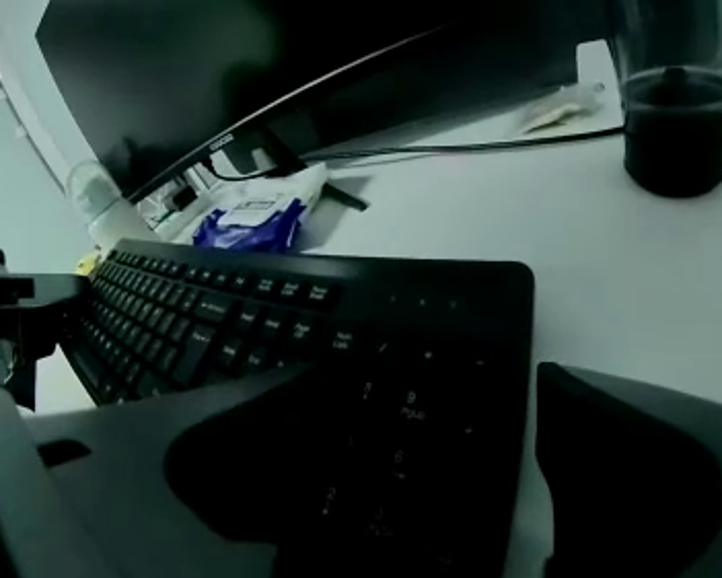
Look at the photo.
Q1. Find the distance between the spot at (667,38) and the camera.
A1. Roughly 6.6 centimetres

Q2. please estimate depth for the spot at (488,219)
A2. Roughly 19.5 centimetres

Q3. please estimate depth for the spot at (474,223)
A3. Roughly 20.1 centimetres

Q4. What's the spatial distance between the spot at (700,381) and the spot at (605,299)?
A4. Roughly 5.7 centimetres

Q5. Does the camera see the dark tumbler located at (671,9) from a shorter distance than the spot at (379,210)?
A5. Yes

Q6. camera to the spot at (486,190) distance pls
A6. Roughly 21.6 centimetres

